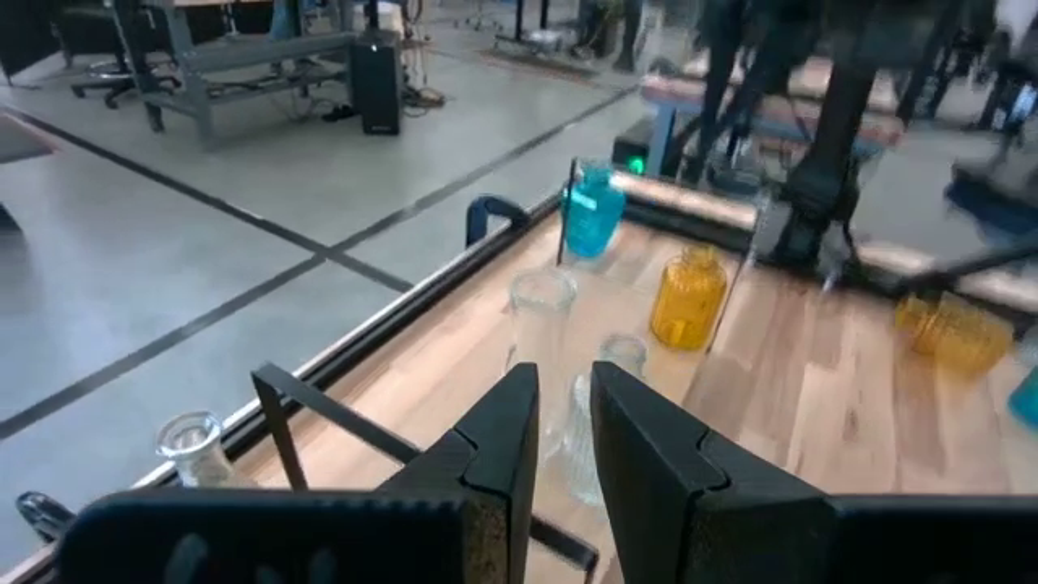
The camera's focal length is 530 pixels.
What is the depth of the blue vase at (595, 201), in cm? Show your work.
Physical span ~ 12.3 cm
Opposite edges: (571, 250), (611, 170)
Apparent span = sqrt((611 - 571)**2 + (250 - 170)**2) = 89 px
Distance from the camera = focal length * physical span / apparent span = 530 * 12.3 / 89 = 73.2 cm
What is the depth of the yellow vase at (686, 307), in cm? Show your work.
Physical span ~ 10.0 cm
Opposite edges: (677, 347), (702, 248)
Apparent span = sqrt((702 - 677)**2 + (347 - 248)**2) = 102 px
Distance from the camera = focal length * physical span / apparent span = 530 * 10.0 / 102 = 52.0 cm
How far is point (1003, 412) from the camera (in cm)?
55.2
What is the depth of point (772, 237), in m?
0.783
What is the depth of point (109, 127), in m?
3.384
